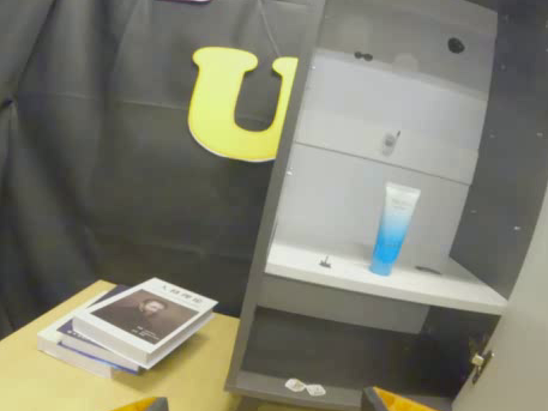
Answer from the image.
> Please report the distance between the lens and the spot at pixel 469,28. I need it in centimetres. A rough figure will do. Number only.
80
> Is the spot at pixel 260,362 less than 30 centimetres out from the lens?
no
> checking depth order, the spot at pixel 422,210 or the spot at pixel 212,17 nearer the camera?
spot at pixel 422,210
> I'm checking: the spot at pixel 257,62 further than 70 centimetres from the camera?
yes
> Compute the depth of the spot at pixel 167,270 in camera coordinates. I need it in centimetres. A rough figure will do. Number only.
121
